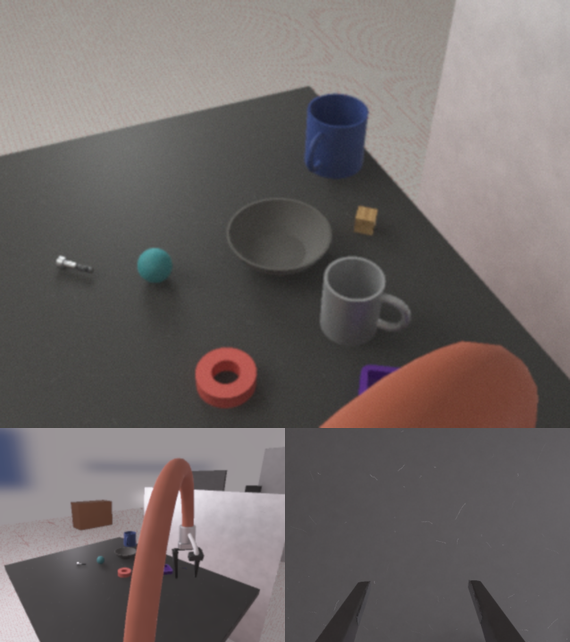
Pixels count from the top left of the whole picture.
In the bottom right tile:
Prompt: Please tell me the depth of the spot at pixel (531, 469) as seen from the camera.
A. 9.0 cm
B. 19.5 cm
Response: B

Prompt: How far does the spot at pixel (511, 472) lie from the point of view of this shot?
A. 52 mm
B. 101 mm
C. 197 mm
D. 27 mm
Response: C

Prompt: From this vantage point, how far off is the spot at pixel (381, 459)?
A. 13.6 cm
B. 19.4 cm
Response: B

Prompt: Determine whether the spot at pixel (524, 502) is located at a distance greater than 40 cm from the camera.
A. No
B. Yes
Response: A

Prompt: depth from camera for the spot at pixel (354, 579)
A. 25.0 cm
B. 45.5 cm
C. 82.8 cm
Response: A

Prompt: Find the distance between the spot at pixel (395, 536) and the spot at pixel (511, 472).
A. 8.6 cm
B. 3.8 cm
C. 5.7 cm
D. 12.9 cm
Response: D

